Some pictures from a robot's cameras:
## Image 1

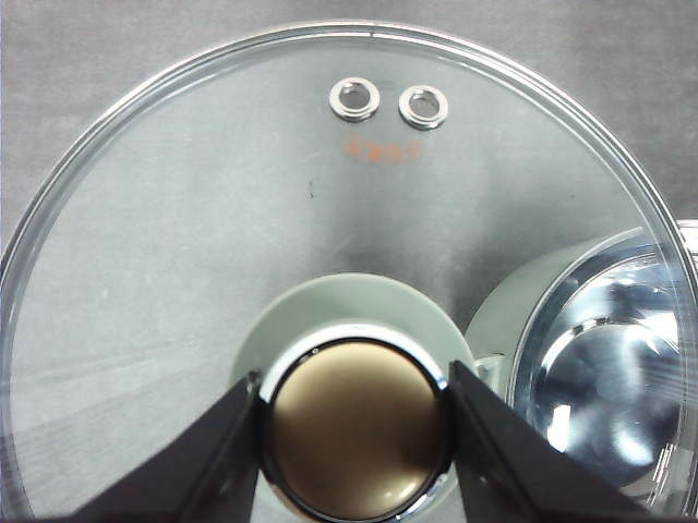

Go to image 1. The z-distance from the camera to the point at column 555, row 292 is twelve inches.
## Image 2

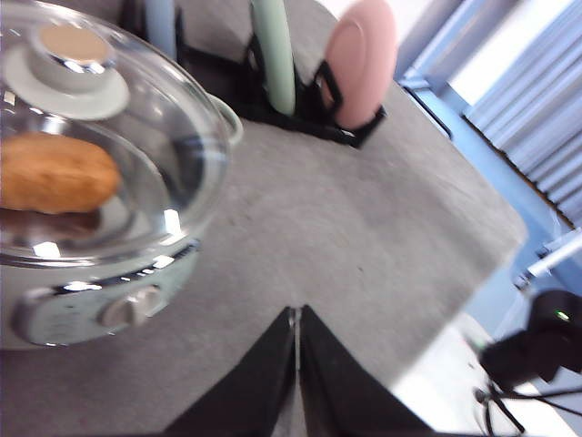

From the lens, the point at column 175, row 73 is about fifteen inches away.
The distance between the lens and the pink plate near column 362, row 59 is twenty-four inches.
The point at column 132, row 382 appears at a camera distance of thirteen inches.
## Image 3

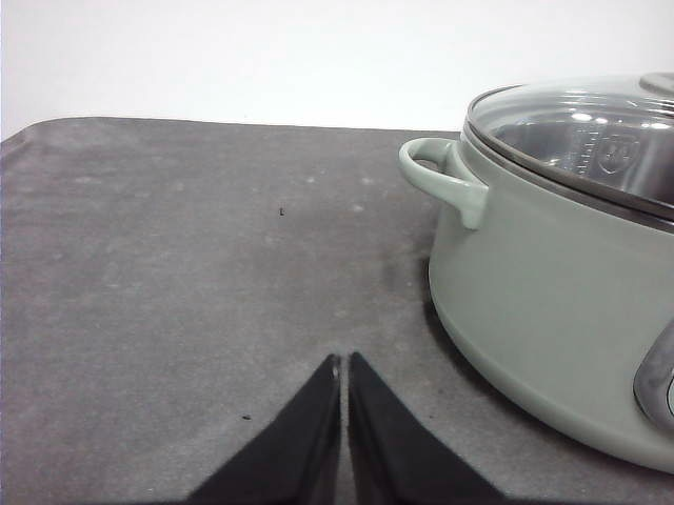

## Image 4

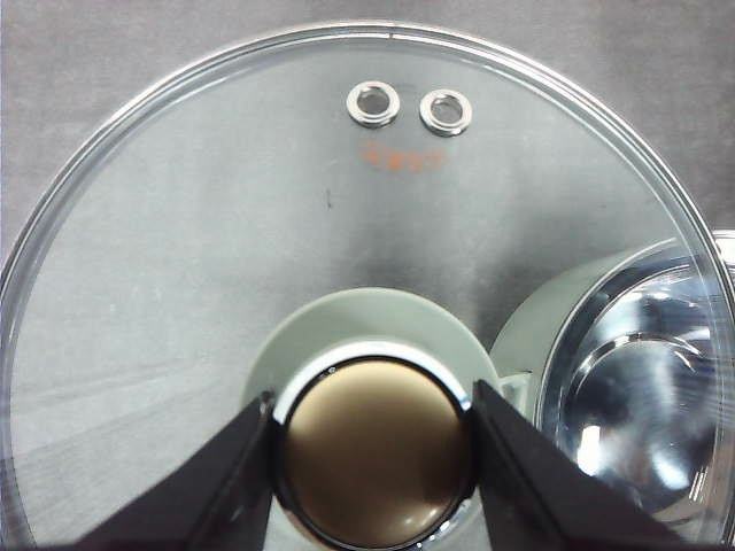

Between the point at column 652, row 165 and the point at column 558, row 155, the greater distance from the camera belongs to the point at column 558, row 155.
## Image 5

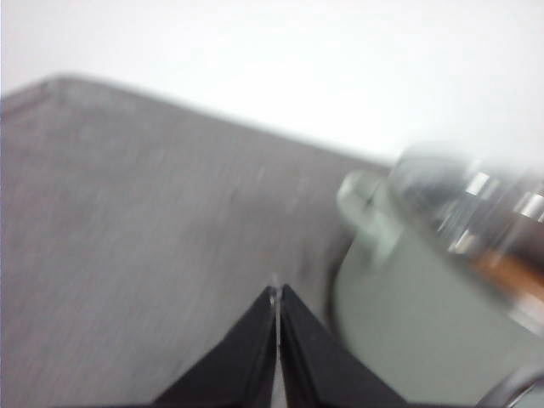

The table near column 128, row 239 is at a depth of fourteen inches.
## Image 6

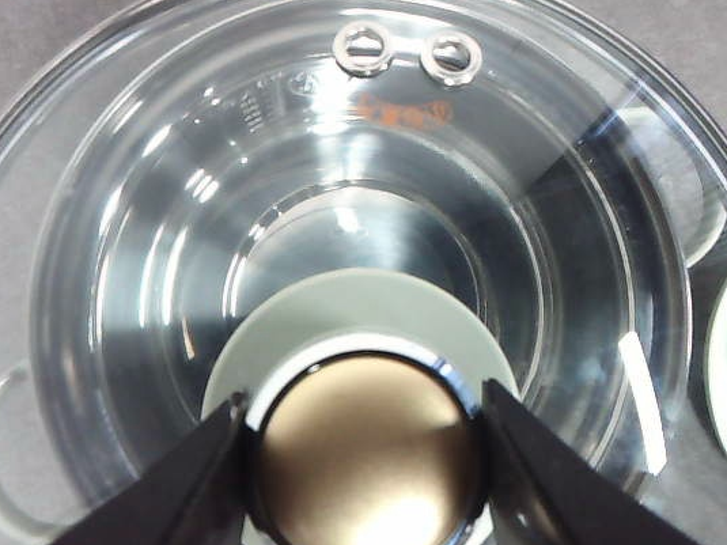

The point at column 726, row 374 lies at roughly fifteen inches from the camera.
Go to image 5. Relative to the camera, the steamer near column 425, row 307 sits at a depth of nine inches.
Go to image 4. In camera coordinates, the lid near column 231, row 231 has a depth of seventeen inches.
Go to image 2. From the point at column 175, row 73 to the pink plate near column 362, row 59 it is twelve inches.
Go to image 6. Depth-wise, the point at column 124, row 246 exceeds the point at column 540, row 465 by six inches.
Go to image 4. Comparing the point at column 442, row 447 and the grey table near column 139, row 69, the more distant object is the grey table near column 139, row 69.
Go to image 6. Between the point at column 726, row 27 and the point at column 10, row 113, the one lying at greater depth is the point at column 726, row 27.
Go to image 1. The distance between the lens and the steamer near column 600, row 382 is fifteen inches.
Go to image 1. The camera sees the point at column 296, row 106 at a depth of eighteen inches.
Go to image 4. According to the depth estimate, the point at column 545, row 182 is eighteen inches from the camera.
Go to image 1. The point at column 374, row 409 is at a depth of four inches.
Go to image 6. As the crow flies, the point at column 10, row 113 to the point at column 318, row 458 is five inches.
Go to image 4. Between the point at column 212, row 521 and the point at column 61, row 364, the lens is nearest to the point at column 212, row 521.
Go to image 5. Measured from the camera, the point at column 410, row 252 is ten inches away.
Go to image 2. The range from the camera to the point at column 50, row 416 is twelve inches.
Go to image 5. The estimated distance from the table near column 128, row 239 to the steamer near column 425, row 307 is ten inches.
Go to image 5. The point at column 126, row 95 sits twenty-seven inches from the camera.
